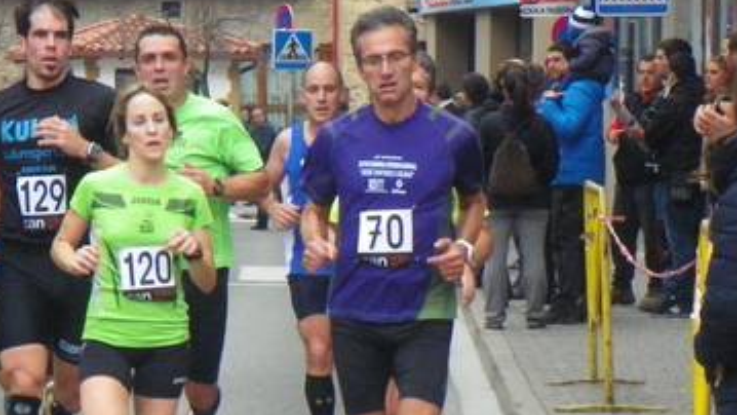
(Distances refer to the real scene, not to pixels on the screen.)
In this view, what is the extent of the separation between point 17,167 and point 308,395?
2.70 metres

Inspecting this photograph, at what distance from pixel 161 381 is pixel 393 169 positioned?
41.4 inches

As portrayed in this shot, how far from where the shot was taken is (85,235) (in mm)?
9932

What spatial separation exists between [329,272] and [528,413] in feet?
8.98

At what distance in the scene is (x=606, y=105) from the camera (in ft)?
81.3

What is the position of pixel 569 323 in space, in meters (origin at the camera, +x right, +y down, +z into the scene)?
(1.44, 0.83, 21.13)

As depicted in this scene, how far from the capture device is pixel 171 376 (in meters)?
9.51

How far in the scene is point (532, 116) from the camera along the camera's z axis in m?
20.4

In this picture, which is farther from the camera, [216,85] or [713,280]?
[216,85]

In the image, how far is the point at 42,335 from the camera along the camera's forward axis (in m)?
10.1

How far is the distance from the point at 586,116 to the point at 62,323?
10.7 m

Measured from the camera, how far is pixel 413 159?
922 cm

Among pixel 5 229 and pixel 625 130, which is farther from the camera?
pixel 625 130

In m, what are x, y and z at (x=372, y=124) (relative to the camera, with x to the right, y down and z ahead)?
(0.01, -0.26, 9.30)

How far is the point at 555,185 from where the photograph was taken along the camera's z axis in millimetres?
20801

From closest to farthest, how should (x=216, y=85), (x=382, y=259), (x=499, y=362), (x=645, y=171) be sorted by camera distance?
(x=382, y=259), (x=499, y=362), (x=645, y=171), (x=216, y=85)

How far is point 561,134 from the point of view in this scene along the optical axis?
20.5m

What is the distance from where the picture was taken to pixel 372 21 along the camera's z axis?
30.5 feet

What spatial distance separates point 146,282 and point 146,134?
0.49m

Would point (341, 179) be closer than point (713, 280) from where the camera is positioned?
No

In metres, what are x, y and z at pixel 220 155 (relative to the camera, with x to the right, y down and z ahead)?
(-0.55, -0.20, 11.04)

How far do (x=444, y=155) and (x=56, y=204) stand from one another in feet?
5.31

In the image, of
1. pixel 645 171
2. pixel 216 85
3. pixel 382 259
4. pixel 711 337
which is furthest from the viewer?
pixel 216 85
